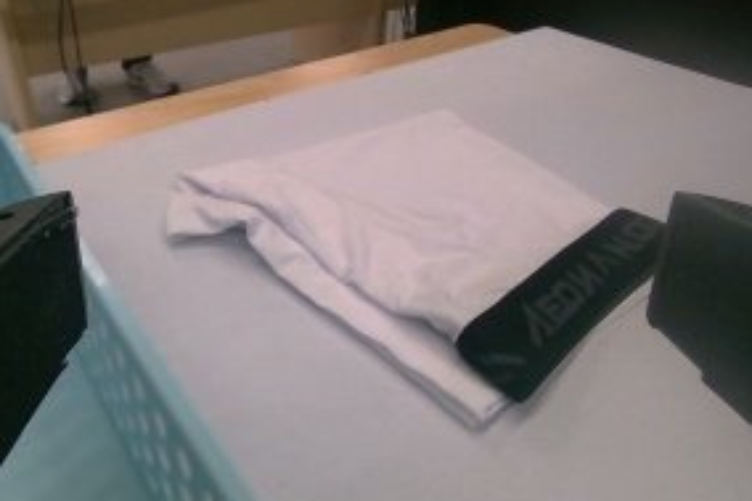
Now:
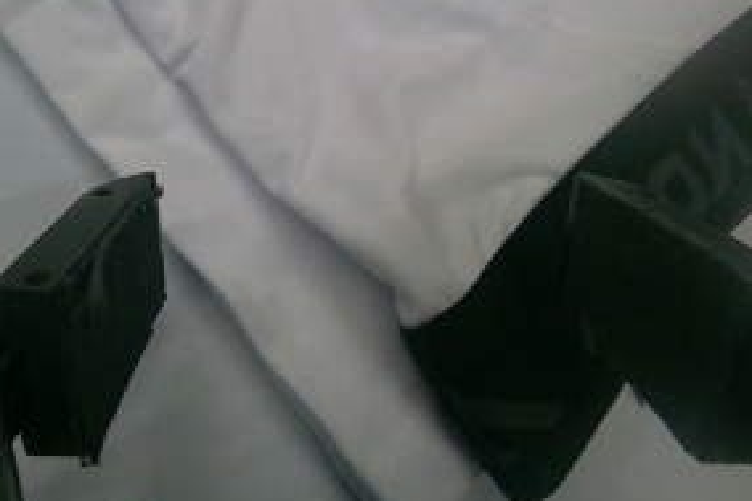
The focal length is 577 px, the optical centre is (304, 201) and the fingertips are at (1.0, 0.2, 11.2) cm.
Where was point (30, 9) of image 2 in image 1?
[287, 264]
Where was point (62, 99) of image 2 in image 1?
[304, 291]
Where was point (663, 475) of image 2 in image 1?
[599, 407]
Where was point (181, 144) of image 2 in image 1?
[353, 302]
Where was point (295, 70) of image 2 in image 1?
[393, 272]
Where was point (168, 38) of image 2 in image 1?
[340, 267]
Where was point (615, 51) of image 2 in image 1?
[528, 251]
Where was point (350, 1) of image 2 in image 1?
[410, 248]
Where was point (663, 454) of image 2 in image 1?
[597, 400]
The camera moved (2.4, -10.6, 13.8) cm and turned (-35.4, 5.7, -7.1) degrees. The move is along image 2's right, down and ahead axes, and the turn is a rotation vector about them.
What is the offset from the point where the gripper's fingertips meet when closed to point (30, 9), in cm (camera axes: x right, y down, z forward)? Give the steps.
Match in image 1: (287, 264)
Lens distortion: small
Corrected for the turn = (287, 264) rotated by (35.4, -5.7, 7.1) degrees = (237, -129)
Disparity in x = 237 - 30 = 207 px
Pixels from centre = 237 - 304 = -67 px
Depth = (focal length * move right - pixels from centre * move ahead) / disparity = (577 * 2.4 - (-67) * 13.8) / 207 = (1384.8 - (-924.6)) / 207 = 2309.4 / 207 = 11.2 cm
Right of the camera = (x - centre x) * depth / focal length = (30 - 304) * 11.2 / 577 = -5.3 cm
Down from the camera = (y - centre y) * depth / focal length = (9 - 201) * 11.2 / 577 = -3.7 cm
From the fingertips = (right, down, depth) - fingertips = (-5.3, -3.7, 11.2) - (1.0, 0.2, 11.2) = (-6.3, -3.9, 0.0) cm
Would closing now pinch that exact spot? no
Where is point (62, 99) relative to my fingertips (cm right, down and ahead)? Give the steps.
Match in image 1: (304, 291)
Lens distortion: small
Corrected for the turn = (304, 291) rotated by (35.4, -5.7, 7.1) degrees = (254, -92)
Disparity in x = 254 - 62 = 192 px
Pixels from centre = 254 - 304 = -50 px
Depth = (focal length * move right - pixels from centre * move ahead) / disparity = (577 * 2.4 - (-50) * 13.8) / 192 = (1384.8 - (-690)) / 192 = 2074.8 / 192 = 10.8 cm
Right of the camera = (x - centre x) * depth / focal length = (62 - 304) * 10.8 / 577 = -4.5 cm
Down from the camera = (y - centre y) * depth / focal length = (99 - 201) * 10.8 / 577 = -1.9 cm
From the fingertips = (right, down, depth) - fingertips = (-4.5, -1.9, 10.8) - (1.0, 0.2, 11.2) = (-5.5, -2.1, -0.4) cm
Would closing now pinch that exact spot? no
